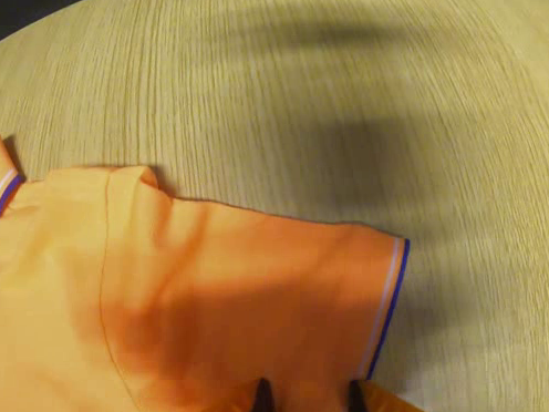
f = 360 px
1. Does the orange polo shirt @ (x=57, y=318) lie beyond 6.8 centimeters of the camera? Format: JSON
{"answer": true}
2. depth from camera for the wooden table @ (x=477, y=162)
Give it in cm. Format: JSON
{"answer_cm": 14}
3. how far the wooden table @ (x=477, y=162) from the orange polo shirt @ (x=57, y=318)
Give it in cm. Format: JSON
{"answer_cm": 20}
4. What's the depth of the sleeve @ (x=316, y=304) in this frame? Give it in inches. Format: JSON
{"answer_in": 5}
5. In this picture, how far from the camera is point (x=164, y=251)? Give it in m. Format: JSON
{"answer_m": 0.14}
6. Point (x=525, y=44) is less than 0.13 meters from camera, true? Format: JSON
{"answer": false}
